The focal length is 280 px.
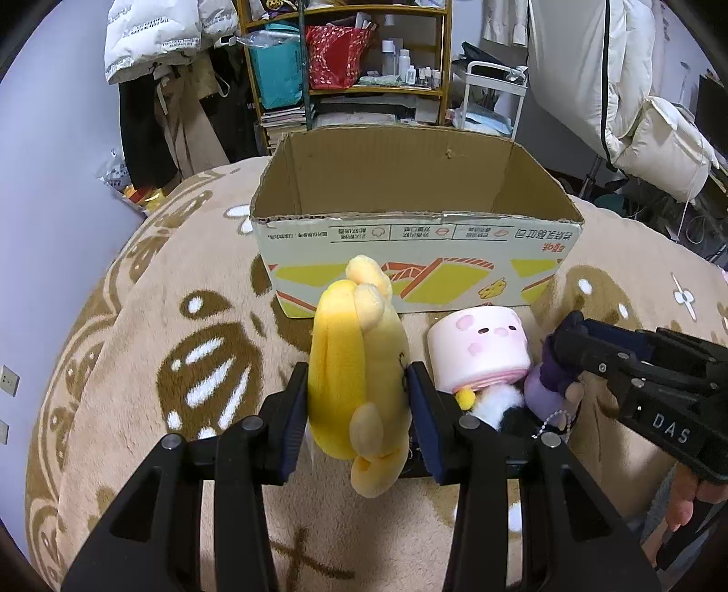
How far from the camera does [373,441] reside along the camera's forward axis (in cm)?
10.1

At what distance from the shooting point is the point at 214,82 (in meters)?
0.71

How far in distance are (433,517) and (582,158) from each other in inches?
65.00

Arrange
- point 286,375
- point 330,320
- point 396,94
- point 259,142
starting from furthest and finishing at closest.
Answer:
point 259,142, point 396,94, point 286,375, point 330,320

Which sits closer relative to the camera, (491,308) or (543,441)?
(543,441)

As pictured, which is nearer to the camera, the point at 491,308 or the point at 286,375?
the point at 491,308

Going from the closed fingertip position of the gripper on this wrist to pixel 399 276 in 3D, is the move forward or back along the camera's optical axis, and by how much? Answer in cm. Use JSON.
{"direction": "forward", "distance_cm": 7.0}

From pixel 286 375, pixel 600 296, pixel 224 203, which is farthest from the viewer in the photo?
pixel 224 203

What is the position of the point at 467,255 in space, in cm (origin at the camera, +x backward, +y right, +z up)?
(-18.4, 7.5, 2.9)

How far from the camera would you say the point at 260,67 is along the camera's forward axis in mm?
656

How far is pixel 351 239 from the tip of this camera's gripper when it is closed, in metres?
0.08

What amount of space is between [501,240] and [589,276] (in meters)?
0.22

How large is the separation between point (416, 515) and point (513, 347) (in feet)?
0.46

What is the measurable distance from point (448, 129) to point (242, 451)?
0.996 feet

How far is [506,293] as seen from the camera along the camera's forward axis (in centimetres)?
22.6

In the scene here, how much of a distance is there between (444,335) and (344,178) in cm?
19.4

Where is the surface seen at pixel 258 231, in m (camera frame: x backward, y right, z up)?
(-0.157, -0.061, 0.039)

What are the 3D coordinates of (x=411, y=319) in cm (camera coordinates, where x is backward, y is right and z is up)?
(-24.5, 4.5, -1.9)

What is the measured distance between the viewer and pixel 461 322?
0.19 m

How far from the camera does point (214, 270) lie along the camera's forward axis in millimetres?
277

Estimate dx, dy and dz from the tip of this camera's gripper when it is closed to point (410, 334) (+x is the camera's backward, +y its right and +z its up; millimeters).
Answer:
(-106, 43, 4)

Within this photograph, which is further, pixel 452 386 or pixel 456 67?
pixel 456 67

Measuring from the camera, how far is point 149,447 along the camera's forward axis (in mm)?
169

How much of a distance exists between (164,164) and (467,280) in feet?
3.58

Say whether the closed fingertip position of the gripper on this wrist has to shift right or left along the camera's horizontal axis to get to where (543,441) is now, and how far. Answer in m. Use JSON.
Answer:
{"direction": "right", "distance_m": 0.056}

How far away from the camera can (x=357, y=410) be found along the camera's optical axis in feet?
0.33

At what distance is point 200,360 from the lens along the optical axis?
8.63 inches
